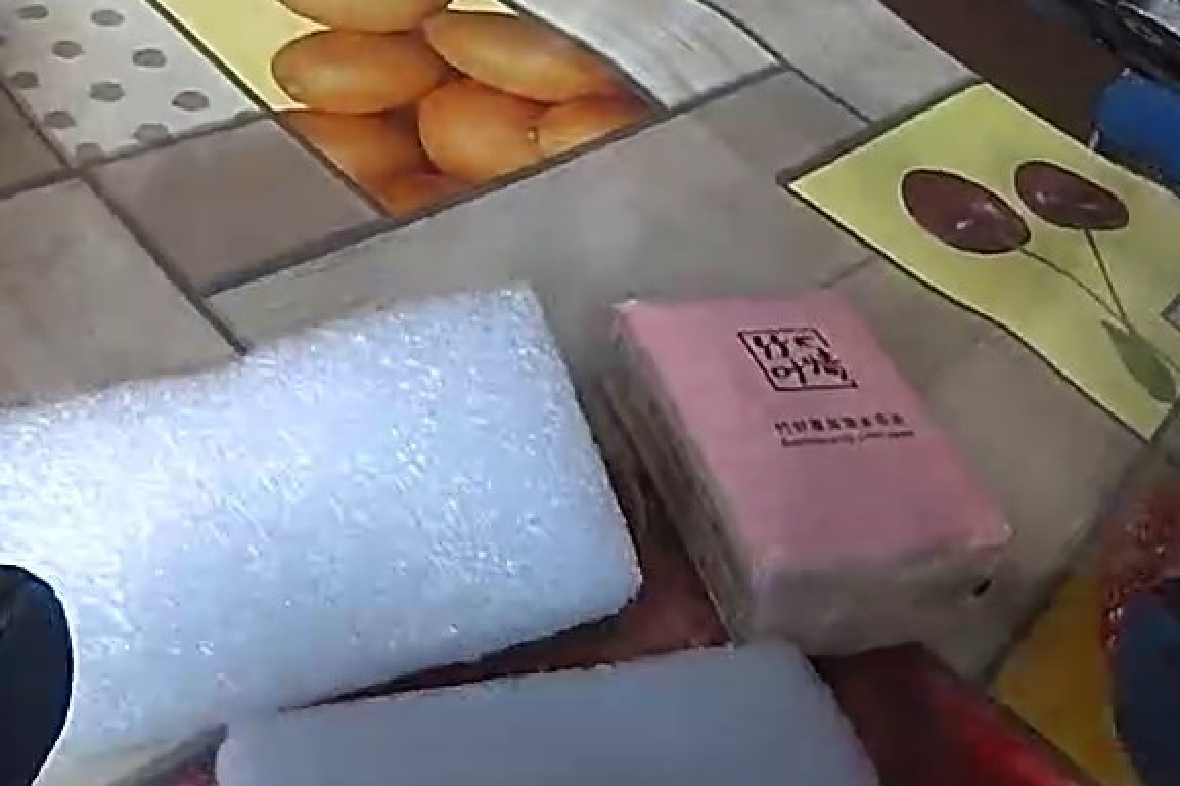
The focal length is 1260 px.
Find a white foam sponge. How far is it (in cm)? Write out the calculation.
Position in the image: (373, 498)
Edge pixels: (249, 355), (339, 695)
Span in the image = sqrt((339 - 249)**2 + (695 - 355)**2) = 352 px
Physical span ~ 5.1 cm
Distance = focal length * physical span / span in the image = 1260 * 5.1 / 352 = 18.3 cm
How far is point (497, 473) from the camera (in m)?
0.18
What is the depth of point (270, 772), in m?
0.15
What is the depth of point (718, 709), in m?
0.17
